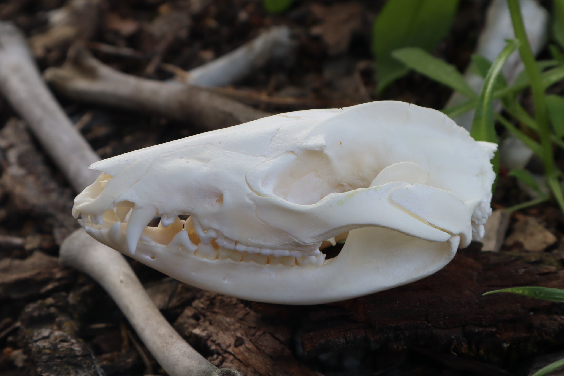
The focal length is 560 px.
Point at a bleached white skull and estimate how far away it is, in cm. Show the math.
Location: (299, 202)
Edges: (76, 216), (489, 189)
Apparent size = √((489 - 76)² + (216 - 189)²) = 414 px
True size ≈ 11.2 cm
Distance = focal length · true size / apparent size = 560 · 11.2 / 414 = 15.1 cm
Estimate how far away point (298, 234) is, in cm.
14.5
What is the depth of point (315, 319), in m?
0.158
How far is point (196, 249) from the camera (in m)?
0.150
